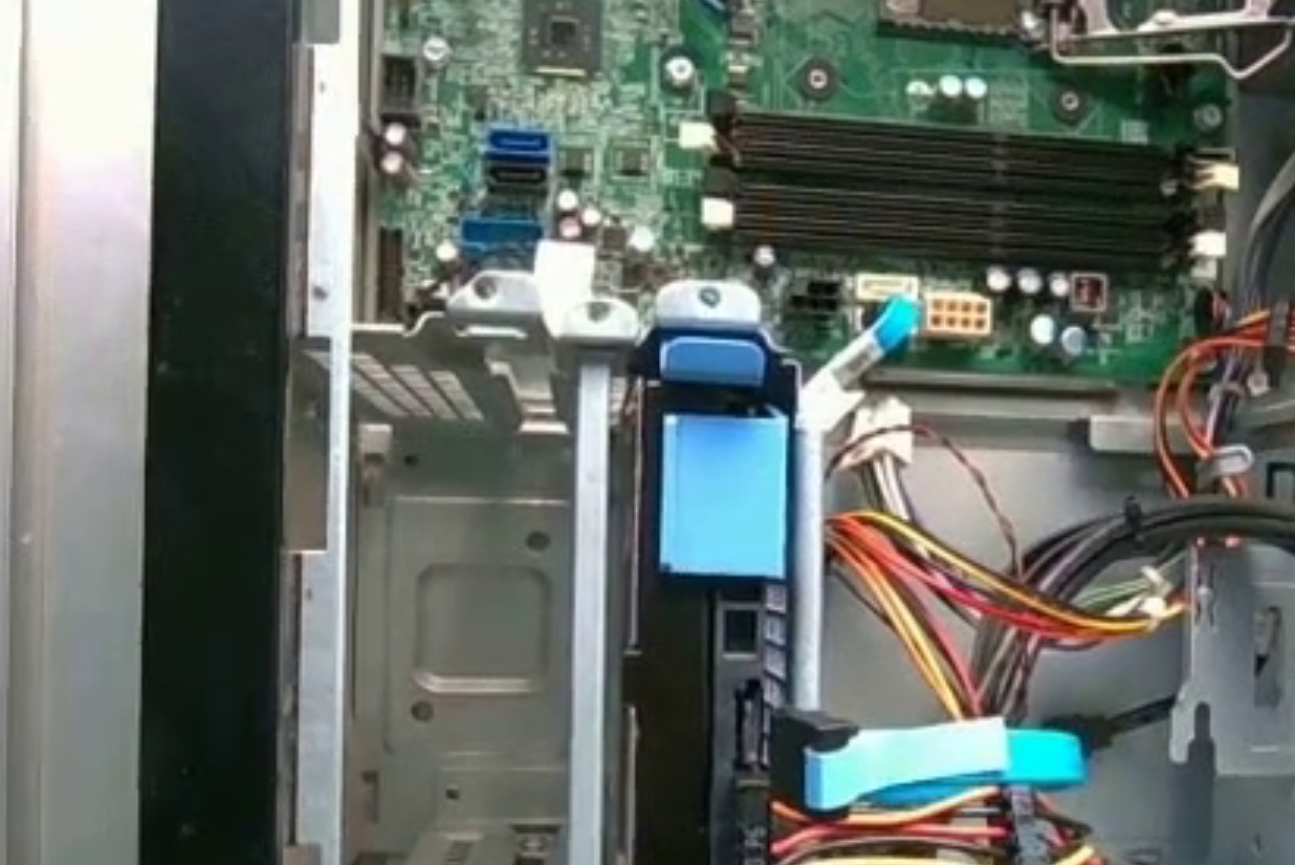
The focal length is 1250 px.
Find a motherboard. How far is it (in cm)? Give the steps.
Location: (711, 26)
Edges: (377, 76), (1226, 84)
Apparent span = √((1226 − 377)² + (84 − 76)²) = 849 px
Real span ≈ 24.6 cm
Distance = focal length × real span ÷ apparent span = 1250 × 24.6 ÷ 849 = 36.2 cm
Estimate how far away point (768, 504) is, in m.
0.210
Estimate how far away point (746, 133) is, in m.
0.346
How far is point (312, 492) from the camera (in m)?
0.187
